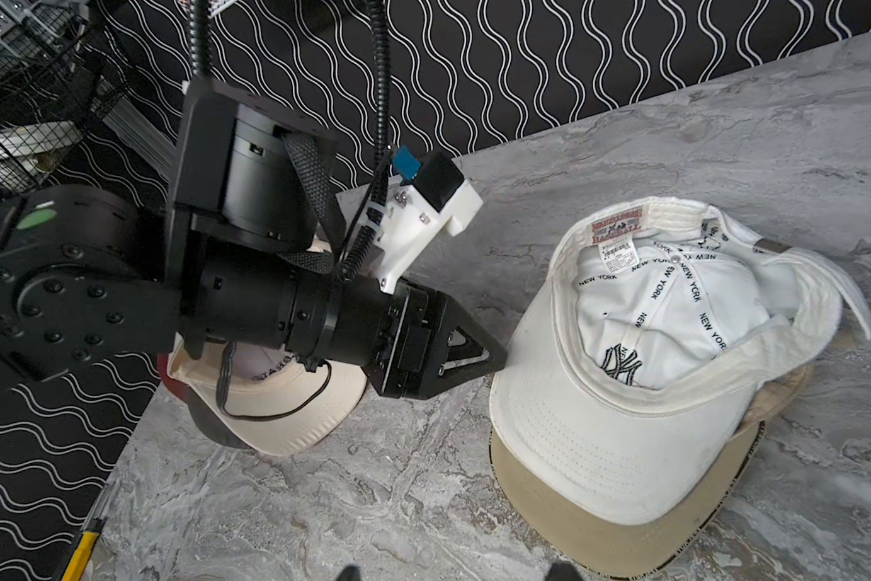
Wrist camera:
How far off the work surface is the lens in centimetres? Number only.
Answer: 36.2
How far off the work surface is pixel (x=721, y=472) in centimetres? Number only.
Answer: 5.4
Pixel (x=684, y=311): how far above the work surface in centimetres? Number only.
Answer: 8.8
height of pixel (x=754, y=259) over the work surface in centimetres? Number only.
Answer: 8.7
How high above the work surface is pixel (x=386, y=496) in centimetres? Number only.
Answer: 0.0
